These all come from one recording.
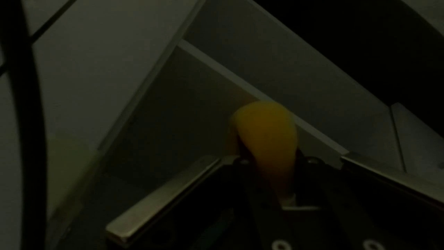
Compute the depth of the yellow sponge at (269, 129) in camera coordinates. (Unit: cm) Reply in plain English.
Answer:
13.9 cm from the camera.
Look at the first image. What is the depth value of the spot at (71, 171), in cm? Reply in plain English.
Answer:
10.2 cm.
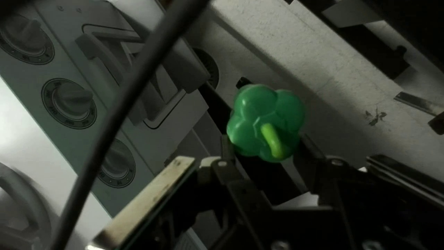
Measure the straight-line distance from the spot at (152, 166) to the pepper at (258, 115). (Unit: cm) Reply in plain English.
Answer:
Somewhere around 21.1 cm.
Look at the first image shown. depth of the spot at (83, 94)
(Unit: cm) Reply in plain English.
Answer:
Roughly 11.6 cm.
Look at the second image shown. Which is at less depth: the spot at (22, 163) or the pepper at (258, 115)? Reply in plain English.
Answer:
The pepper at (258, 115) is closer to the camera.
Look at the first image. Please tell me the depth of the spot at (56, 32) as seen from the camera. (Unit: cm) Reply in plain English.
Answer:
The camera is 12.1 cm from the spot at (56, 32).
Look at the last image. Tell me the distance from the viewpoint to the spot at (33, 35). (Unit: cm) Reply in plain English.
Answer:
Somewhere near 24.5 cm.
